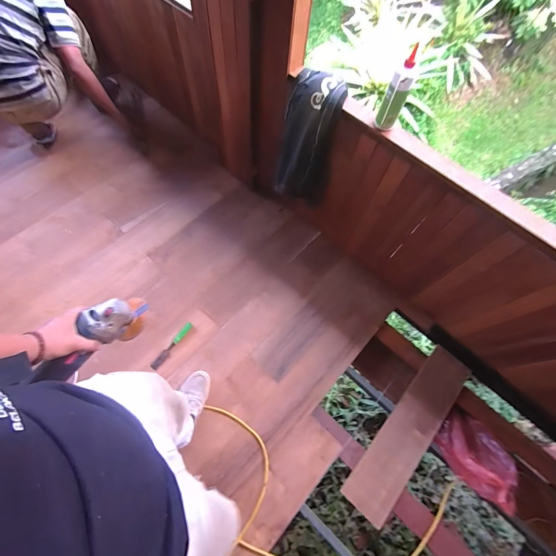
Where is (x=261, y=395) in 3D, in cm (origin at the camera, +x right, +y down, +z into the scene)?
(-6.7, 47.5, 121.6)

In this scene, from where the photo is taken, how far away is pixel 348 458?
1.150 metres

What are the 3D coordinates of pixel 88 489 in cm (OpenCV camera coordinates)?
(-16.1, 18.0, 25.7)

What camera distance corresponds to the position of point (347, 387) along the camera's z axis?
6.971 feet

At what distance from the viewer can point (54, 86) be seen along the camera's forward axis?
1449mm

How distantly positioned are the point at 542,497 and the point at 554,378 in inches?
20.19

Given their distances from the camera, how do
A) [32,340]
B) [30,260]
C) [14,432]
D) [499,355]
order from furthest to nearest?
[30,260] > [499,355] > [32,340] > [14,432]

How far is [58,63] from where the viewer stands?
1403 millimetres

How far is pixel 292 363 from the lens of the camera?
1280 mm

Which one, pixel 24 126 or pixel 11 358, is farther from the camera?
pixel 24 126

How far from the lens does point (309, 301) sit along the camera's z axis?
140.0cm

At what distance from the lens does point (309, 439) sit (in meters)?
1.165

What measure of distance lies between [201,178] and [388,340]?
1.269 m

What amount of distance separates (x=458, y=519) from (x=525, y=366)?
1285 mm

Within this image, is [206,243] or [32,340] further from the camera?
[206,243]

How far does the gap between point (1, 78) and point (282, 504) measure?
83.22 inches

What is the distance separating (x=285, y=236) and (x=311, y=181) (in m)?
0.352

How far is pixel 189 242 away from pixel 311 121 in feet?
2.584

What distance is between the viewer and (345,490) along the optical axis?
1102 millimetres

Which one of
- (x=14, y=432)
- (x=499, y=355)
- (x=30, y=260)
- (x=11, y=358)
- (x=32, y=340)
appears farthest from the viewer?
(x=30, y=260)

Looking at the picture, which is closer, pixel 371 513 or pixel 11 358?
pixel 11 358

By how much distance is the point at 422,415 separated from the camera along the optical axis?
1230 mm

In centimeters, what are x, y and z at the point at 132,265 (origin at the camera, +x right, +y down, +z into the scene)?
(-68.2, -5.7, 141.7)
